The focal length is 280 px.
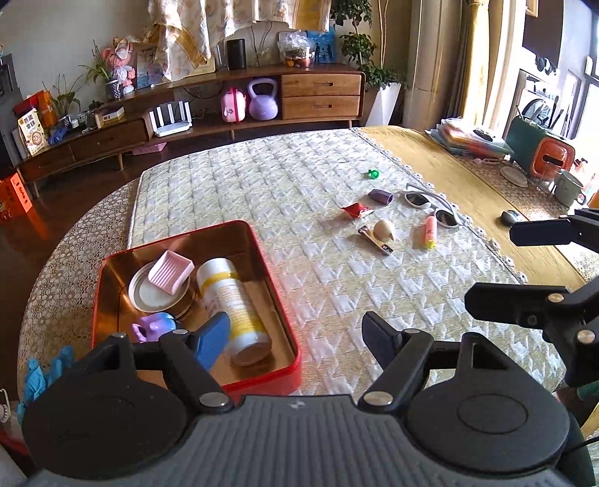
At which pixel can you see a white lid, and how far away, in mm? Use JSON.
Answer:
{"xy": [142, 296], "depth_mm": 274}

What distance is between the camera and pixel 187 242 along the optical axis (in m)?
0.304

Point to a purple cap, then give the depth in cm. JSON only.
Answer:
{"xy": [380, 196], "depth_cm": 42.9}

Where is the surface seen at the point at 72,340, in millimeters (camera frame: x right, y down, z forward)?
(-285, 115, 259)

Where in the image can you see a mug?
(567, 187)

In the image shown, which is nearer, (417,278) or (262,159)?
(417,278)

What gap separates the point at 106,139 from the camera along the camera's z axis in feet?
4.415

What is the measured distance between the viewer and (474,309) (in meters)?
0.110

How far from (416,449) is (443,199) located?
48.3 cm

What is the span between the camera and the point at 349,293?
0.313 m

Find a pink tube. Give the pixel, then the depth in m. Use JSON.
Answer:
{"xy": [429, 232], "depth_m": 0.365}

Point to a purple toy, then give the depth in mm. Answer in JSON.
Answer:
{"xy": [155, 326], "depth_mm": 215}

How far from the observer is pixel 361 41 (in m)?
1.398

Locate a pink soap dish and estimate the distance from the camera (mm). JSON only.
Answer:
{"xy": [170, 272], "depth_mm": 289}

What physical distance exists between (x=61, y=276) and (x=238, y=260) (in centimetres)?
31.0

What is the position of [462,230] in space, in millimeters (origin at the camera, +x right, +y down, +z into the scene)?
(263, -30, 389)

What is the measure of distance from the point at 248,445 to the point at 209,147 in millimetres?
1831

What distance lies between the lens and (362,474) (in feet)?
0.124

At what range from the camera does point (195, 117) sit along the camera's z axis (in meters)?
1.653

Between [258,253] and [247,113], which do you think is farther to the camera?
[247,113]

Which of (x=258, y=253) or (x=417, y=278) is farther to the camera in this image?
(x=417, y=278)

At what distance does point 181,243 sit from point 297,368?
0.193 metres

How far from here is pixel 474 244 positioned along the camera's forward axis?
1.205 ft
